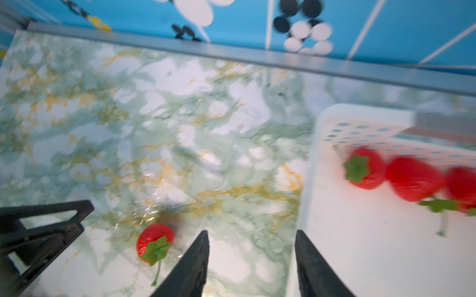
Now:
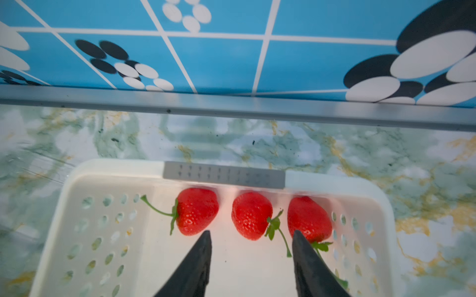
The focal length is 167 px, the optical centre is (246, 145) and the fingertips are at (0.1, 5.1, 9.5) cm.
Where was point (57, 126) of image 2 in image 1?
[229, 77]
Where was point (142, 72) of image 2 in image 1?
[315, 33]
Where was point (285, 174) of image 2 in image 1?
out of view
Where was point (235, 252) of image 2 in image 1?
[393, 213]
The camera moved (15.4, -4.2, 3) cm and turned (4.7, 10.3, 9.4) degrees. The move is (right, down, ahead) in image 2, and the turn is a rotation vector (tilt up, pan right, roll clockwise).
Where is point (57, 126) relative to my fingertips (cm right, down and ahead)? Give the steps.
In image 1: (229, 77)
Lens distortion: small
Corrected for the turn = (229, 77) rotated by (-4.7, -10.3, -9.4) degrees = (189, 96)
Parallax in x = 189 - 57 = 132 px
Pixels from centre = 189 - 246 = -57 px
Depth = (focal length · move right - pixels from centre · move ahead) / parallax = (167 · 15.4 - (-57) · 3) / 132 = (2571.8 - (-171)) / 132 = 2742.8 / 132 = 20.8 cm
Right of the camera ≈ -23.8 cm
Down from the camera ≈ -2.2 cm
Offset = (right, down, depth) - fingertips = (-23.8, -2.2, 20.8) - (0.1, 5.1, 9.5) = (-23.9, -7.3, 11.3) cm
Is that point where the fingertips would close? no
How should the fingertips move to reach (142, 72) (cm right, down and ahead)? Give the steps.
In image 1: (315, 33)
Lens distortion: small
Corrected for the turn = (315, 33) rotated by (-4.7, -10.3, -9.4) degrees = (264, 50)
Parallax in x = 264 - 142 = 122 px
Pixels from centre = 264 - 246 = 18 px
Depth = (focal length · move right - pixels from centre · move ahead) / parallax = (167 · 15.4 - 18 · 3) / 122 = (2571.8 - 54) / 122 = 2517.8 / 122 = 20.6 cm
Right of the camera ≈ -12.9 cm
Down from the camera ≈ -8.6 cm
Offset = (right, down, depth) - fingertips = (-12.9, -8.6, 20.6) - (0.1, 5.1, 9.5) = (-13.0, -13.7, 11.1) cm
Is that point where the fingertips would close? no
